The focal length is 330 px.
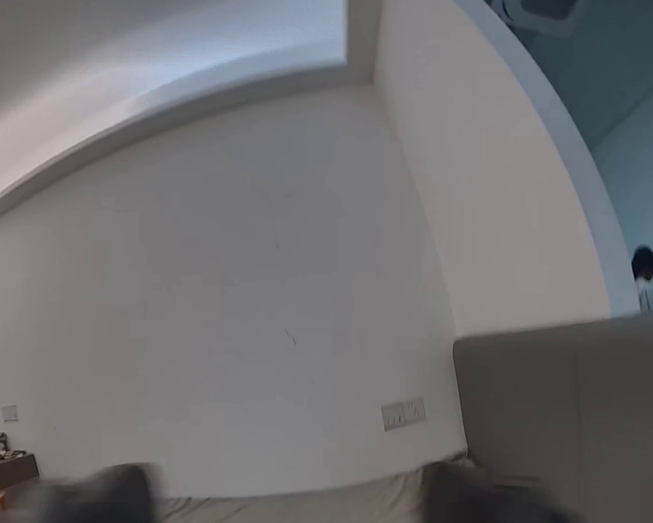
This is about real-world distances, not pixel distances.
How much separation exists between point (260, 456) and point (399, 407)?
2.004 ft

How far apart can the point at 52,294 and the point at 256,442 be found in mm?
1355

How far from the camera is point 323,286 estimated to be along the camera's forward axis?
1.341 meters

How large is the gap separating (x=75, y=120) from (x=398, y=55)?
185.7cm

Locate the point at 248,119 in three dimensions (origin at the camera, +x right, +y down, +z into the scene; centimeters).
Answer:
(-38.5, -75.0, 157.4)

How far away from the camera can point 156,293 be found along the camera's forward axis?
52.55 inches

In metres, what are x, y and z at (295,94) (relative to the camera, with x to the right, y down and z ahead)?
(-0.147, -0.899, 1.613)

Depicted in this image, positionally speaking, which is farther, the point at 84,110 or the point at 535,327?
the point at 84,110

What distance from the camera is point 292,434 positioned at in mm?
1173

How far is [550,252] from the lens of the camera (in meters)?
0.665

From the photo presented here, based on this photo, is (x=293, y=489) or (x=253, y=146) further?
(x=253, y=146)

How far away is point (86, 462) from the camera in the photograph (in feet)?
3.587

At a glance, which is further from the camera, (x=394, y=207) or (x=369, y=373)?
(x=394, y=207)

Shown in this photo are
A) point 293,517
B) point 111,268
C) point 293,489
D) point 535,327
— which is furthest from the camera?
point 111,268

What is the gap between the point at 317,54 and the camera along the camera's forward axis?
1592mm

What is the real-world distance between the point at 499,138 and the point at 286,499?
143.0cm

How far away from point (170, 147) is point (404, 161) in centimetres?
118.1

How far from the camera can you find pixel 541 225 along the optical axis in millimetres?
687

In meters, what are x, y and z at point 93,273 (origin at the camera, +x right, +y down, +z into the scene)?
(-1.168, 0.015, 1.362)

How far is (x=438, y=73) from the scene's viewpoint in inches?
38.46

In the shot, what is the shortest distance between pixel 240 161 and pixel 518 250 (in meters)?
1.249

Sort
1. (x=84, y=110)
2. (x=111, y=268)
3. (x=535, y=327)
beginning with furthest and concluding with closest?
(x=84, y=110) > (x=111, y=268) > (x=535, y=327)

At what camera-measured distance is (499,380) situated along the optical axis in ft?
2.769
